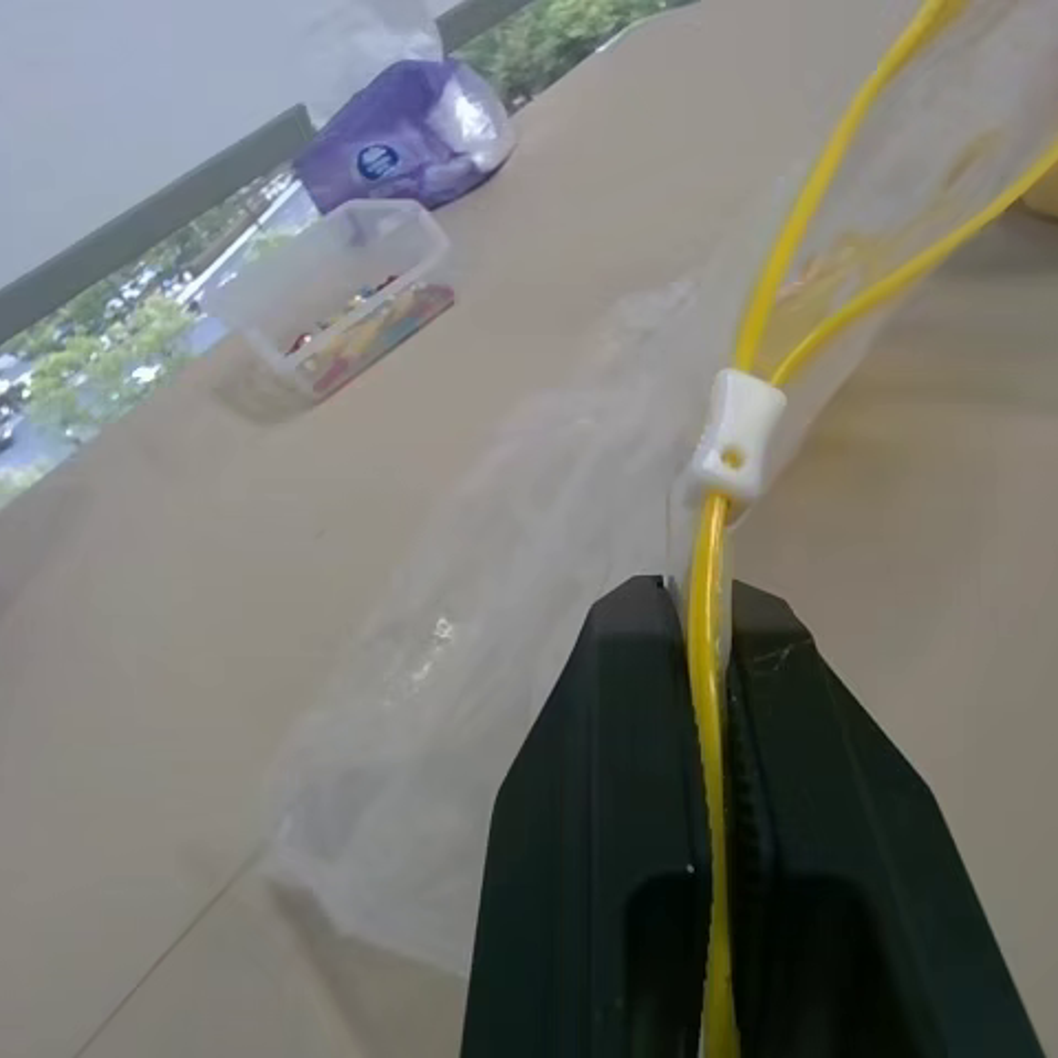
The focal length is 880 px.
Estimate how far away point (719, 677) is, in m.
0.072
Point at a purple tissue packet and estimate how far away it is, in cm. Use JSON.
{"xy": [422, 133], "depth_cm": 43.2}
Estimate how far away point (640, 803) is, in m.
0.061
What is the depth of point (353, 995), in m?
0.135
